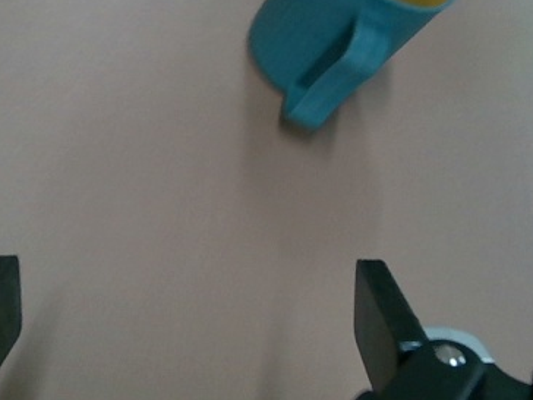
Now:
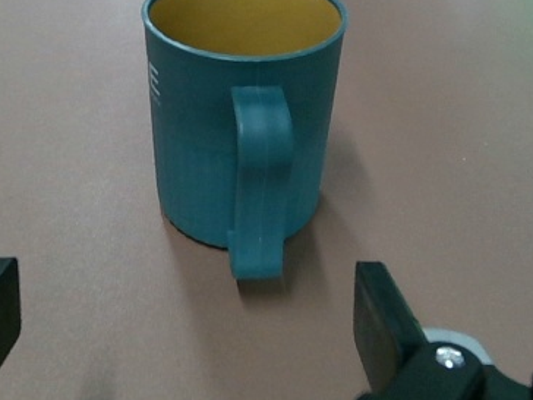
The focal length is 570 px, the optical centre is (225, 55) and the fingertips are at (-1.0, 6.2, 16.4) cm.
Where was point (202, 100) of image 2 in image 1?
[334, 0]
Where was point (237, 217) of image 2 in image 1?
[315, 85]
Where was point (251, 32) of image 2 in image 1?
out of view
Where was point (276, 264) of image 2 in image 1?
[318, 122]
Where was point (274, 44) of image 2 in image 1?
out of view
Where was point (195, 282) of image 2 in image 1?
[253, 99]
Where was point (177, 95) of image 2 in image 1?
out of view
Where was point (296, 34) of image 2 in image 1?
out of view
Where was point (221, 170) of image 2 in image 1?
[313, 47]
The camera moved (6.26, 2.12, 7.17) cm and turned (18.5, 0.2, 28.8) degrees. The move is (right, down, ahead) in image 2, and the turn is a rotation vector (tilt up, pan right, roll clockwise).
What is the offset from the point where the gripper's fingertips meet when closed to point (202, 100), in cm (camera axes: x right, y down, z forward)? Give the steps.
Same point in image 1: (334, 0)
Lens distortion: small
With the camera's turn undone = (334, 0) rotated by (-18.5, -0.2, -28.8) degrees = (338, 132)
Disparity in x = 338 − 202 = 136 px
Pixels from centre = 338 − 225 = 113 px
Depth = (focal length × move right − pixels from centre × move ahead) / disparity = (570 × 6.26 − 113 × 7.17) / 136 = (3568.2 − 810.21) / 136 = 2757.99 / 136 = 20.3 cm
Right of the camera = (x − centre x) × depth / focal length = (202 − 225) × 20.3 / 570 = -0.8 cm
Down from the camera = (y − centre y) × depth / focal length = (100 − 55) × 20.3 / 570 = 1.6 cm
From the fingertips = (right, down, depth) − fingertips = (-0.8, 1.6, 20.3) − (-1.0, 6.2, 16.4) = (0.2, -4.6, 3.9) cm
Between the fingers? no
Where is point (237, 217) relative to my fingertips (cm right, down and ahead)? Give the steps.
Same point in image 1: (315, 85)
Lens distortion: small
With the camera's turn undone = (315, 85) rotated by (-18.5, -0.2, -28.8) degrees = (369, 220)
Disparity in x = 369 − 237 = 132 px
Pixels from centre = 369 − 225 = 144 px
Depth = (focal length × move right − pixels from centre × move ahead) / disparity = (570 × 6.26 − 144 × 7.17) / 132 = (3568.2 − 1032.48) / 132 = 2535.72 / 132 = 19.2 cm
Right of the camera = (x − centre x) × depth / focal length = (237 − 225) × 19.2 / 570 = 0.4 cm
Down from the camera = (y − centre y) × depth / focal length = (217 − 55) × 19.2 / 570 = 5.5 cm
From the fingertips = (right, down, depth) − fingertips = (0.4, 5.5, 19.2) − (-1.0, 6.2, 16.4) = (1.4, -0.7, 2.8) cm
Between the fingers? no
